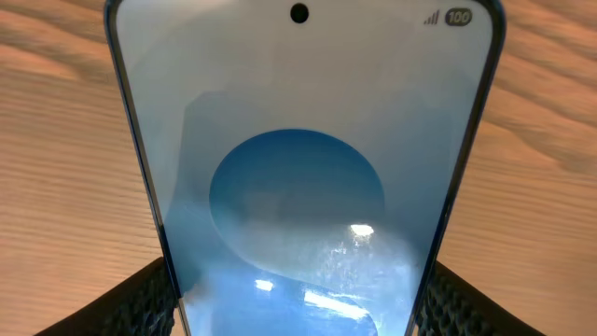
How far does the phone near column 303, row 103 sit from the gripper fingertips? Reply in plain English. The gap from the gripper tips to the phone near column 303, row 103 is around 5.6 centimeters.
